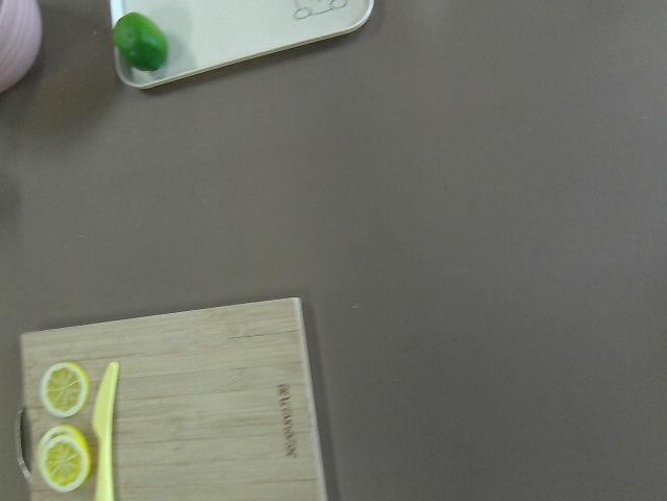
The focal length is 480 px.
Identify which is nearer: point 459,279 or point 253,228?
point 459,279

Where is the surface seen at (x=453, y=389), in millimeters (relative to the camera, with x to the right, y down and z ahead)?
(112, 127, 452)

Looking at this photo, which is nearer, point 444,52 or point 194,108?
point 444,52

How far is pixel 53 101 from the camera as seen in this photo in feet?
1.960

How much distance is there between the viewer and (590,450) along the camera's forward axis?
0.421 meters

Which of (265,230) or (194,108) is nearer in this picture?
(265,230)

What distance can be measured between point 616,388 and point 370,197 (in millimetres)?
282

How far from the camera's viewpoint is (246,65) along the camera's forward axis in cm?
54.5

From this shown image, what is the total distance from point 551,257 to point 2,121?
66.5cm

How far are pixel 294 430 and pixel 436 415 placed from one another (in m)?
0.136

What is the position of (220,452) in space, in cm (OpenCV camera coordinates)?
(-11.3, 19.8, 48.1)

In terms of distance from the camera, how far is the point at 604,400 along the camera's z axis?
16.68 inches

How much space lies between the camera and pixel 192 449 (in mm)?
488

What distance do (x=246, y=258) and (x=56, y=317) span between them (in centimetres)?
24.0

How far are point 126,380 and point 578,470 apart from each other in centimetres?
44.5

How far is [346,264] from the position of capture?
0.490 m

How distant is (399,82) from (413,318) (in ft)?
0.796

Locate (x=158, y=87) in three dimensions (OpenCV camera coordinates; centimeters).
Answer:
(-20.5, -19.4, 56.6)

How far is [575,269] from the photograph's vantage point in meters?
0.443

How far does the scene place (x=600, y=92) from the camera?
18.05 inches

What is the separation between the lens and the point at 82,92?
1.934ft
